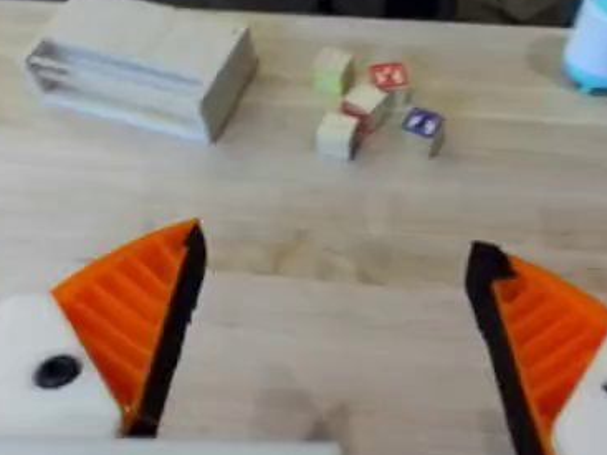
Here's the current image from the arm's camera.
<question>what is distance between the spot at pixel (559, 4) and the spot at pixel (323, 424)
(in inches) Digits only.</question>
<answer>69.1</answer>
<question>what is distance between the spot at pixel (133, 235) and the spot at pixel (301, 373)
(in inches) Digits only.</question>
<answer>7.3</answer>
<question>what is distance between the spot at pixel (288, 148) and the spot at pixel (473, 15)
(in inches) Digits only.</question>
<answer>60.1</answer>
